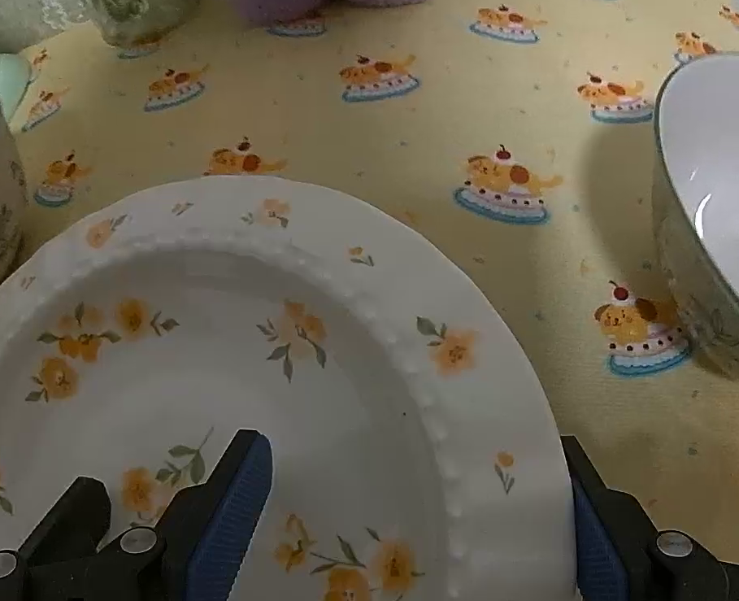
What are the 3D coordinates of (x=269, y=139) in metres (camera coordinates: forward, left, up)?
(0.219, 0.046, 0.074)

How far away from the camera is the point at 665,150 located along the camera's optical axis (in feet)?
0.357

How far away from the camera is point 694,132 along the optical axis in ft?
0.415

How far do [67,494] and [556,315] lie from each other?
0.547 ft

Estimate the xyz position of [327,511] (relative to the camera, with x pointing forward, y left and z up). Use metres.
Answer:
(0.120, 0.011, -0.054)

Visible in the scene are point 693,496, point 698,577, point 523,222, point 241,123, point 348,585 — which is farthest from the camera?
point 241,123

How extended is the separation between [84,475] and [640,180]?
0.237 meters

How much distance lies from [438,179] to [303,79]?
9.6 centimetres

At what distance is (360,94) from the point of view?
0.733ft

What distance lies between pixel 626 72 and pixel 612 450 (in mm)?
187

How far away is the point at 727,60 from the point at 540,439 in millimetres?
140

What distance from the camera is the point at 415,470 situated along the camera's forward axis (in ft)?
0.349

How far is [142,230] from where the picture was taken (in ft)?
0.479

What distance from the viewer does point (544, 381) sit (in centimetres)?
15.7

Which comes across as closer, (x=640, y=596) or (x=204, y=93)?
(x=640, y=596)

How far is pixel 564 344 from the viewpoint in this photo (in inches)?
6.34

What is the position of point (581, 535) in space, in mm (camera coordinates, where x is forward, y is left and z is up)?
(83, -41, -46)

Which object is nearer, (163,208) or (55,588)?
(55,588)

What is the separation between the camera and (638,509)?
79 mm

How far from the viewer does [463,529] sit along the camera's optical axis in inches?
3.64

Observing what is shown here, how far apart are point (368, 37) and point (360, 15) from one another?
0.083 feet

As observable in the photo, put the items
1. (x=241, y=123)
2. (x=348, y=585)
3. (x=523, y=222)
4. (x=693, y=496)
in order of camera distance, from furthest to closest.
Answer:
(x=241, y=123), (x=523, y=222), (x=693, y=496), (x=348, y=585)

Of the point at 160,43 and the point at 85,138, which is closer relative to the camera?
the point at 85,138
